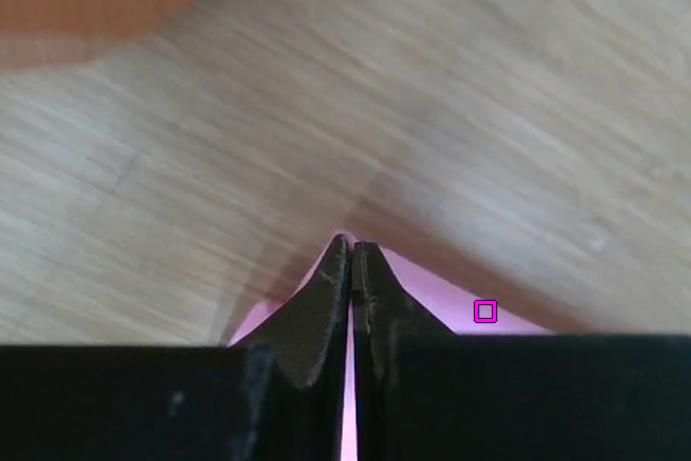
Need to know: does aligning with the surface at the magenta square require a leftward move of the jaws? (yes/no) no
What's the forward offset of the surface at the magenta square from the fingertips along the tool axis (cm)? 1.6
